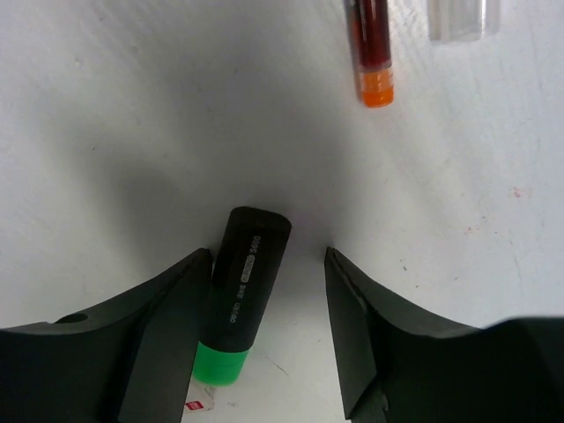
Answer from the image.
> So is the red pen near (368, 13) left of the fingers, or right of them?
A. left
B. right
B
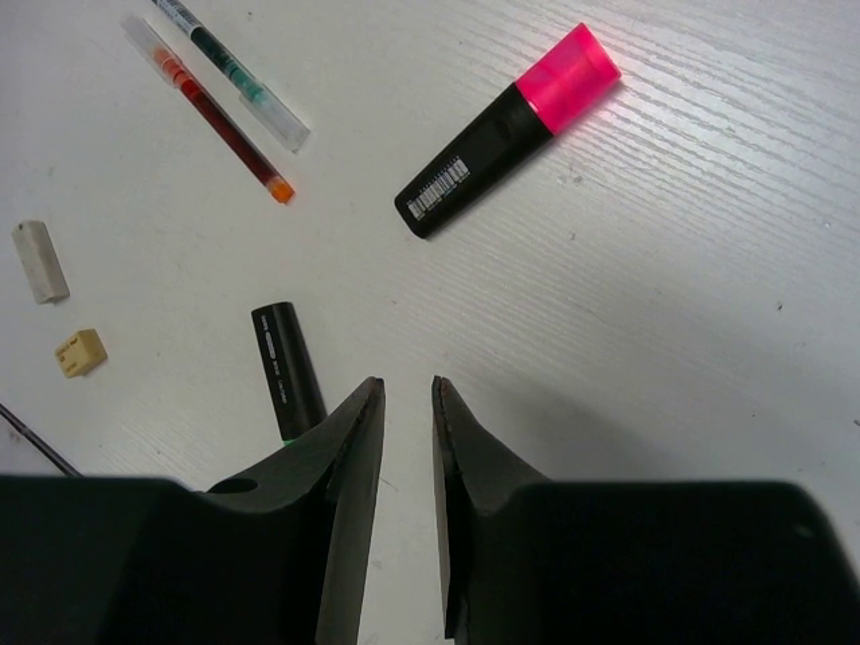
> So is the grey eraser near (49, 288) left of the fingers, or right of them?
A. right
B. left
B
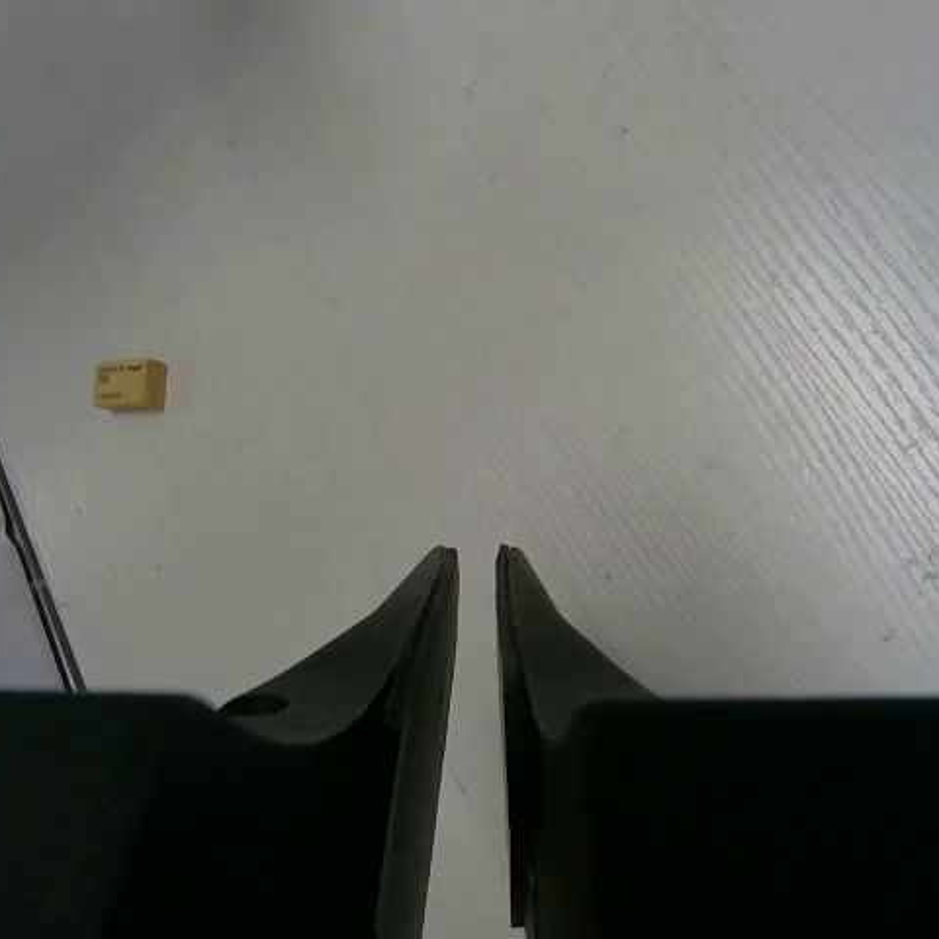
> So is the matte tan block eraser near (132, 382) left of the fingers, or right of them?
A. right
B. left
B
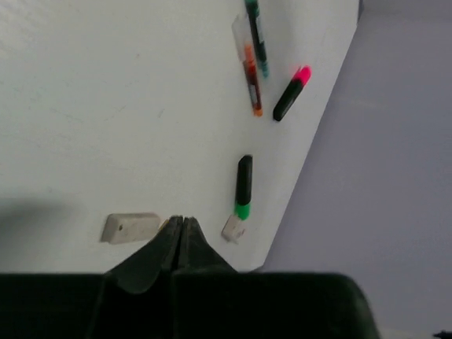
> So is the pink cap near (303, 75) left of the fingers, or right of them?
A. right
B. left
A
